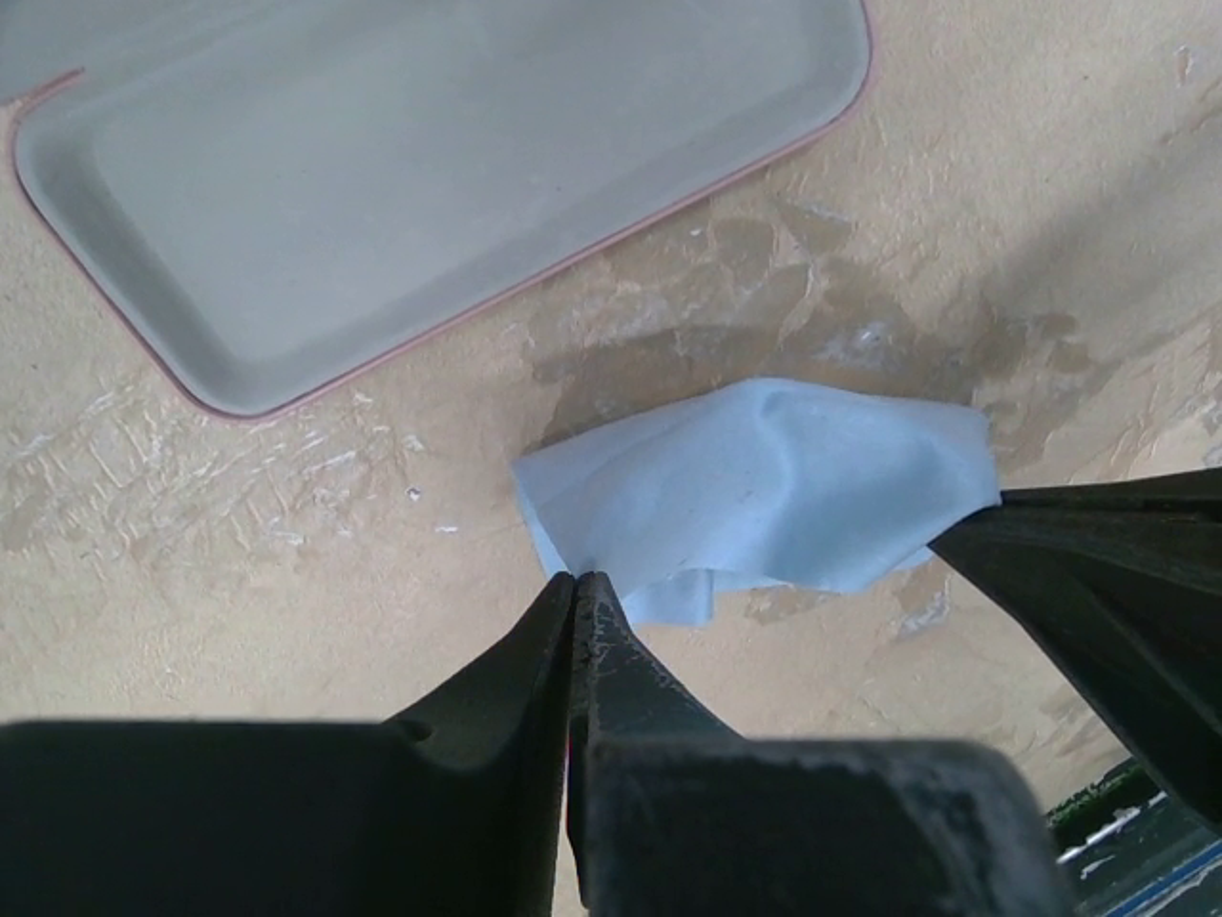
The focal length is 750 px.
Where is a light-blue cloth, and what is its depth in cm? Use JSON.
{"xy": [760, 482], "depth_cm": 18.0}
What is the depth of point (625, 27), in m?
0.155
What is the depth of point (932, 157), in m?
0.182
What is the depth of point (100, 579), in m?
0.180
